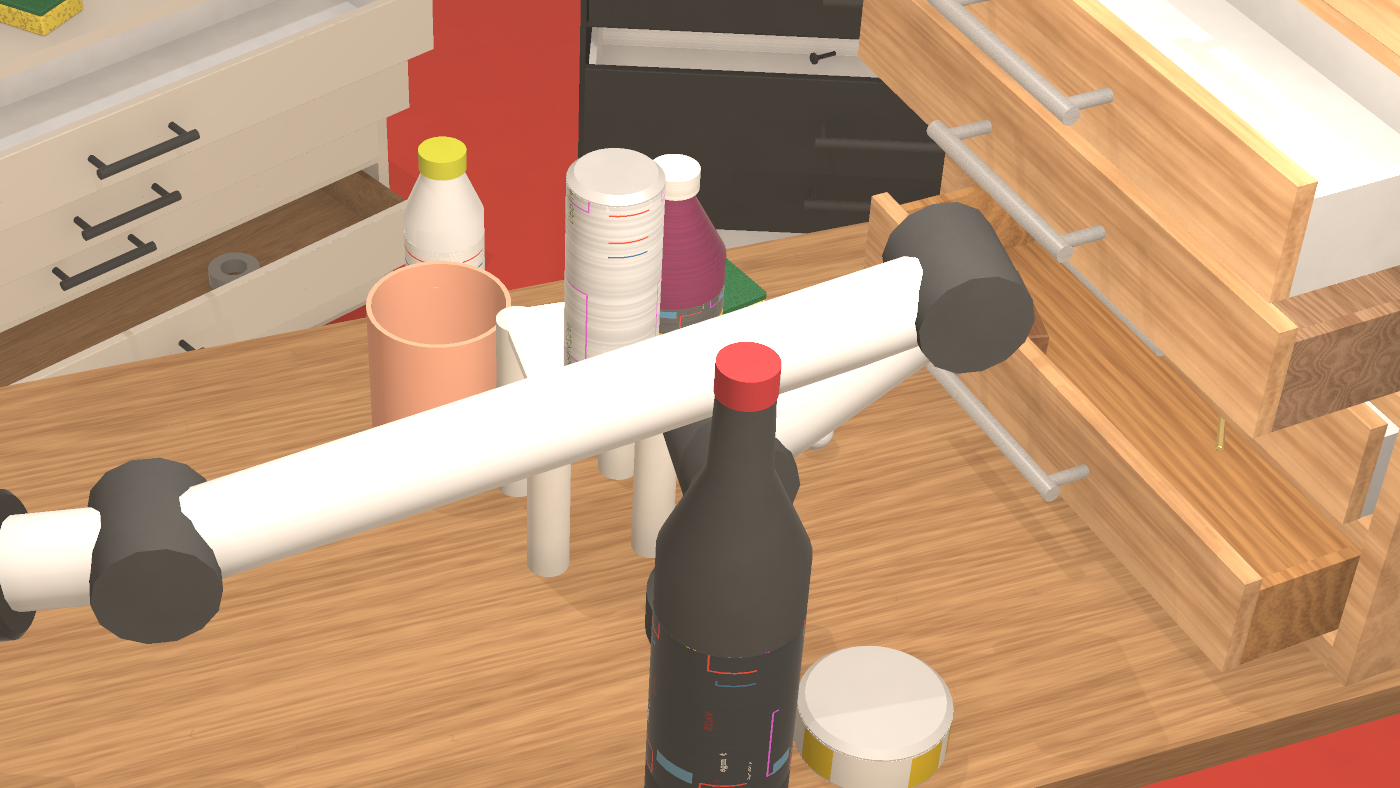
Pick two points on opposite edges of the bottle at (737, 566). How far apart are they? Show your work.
True span: about 7.4 cm
Endpoints: (655, 562), (810, 570)
Apparent span = sqrt((810 - 655)^2 + (570 - 562)^2) = 155 px
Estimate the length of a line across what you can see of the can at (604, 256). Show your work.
True span: about 5.2 cm
Endpoints: (565, 256), (661, 258)
Apparent span = sqrt((661 - 565)^2 + (258 - 256)^2) = 96 px
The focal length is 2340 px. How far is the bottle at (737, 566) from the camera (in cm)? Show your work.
Depth = focal length * true span / apparent span = 2340 * 7.4 / 155 = 111.7 cm
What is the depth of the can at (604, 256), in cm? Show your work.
Depth = focal length * true span / apparent span = 2340 * 5.2 / 96 = 126.8 cm
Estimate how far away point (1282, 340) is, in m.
1.157
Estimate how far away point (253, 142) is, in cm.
254.2
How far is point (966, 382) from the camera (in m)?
1.498
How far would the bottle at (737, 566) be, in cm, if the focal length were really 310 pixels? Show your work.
Depth = focal length * true span / apparent span = 310 * 7.4 / 155 = 14.8 cm
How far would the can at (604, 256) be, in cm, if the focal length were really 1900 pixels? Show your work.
Depth = focal length * true span / apparent span = 1900 * 5.2 / 96 = 102.9 cm
